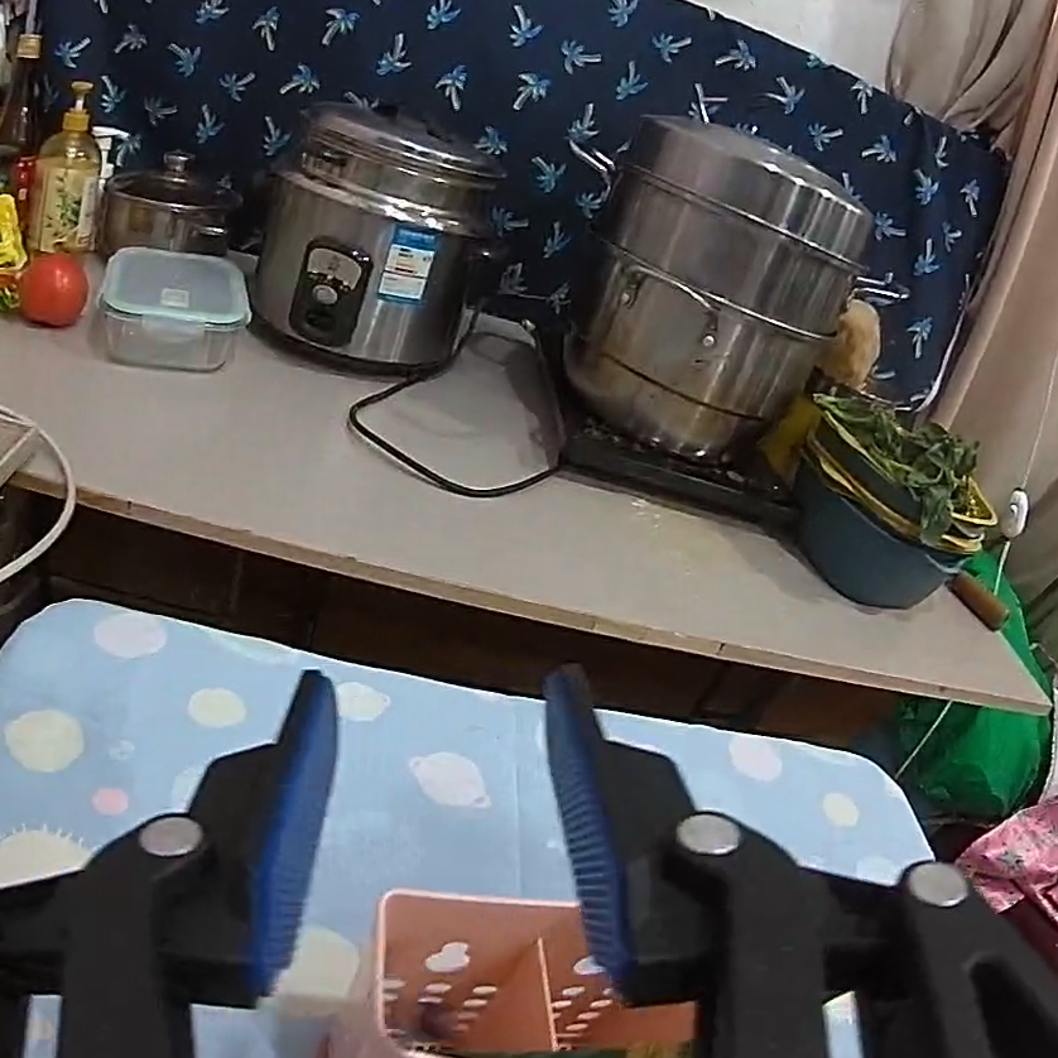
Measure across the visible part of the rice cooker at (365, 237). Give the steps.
True span ~ 25.2 cm
Endpoints: (266, 219), (498, 263)
Span in the image = sqrt((498 - 266)**2 + (263 - 219)**2) = 236 px
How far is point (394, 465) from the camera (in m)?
0.684
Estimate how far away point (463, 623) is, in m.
0.630
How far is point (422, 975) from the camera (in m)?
0.248
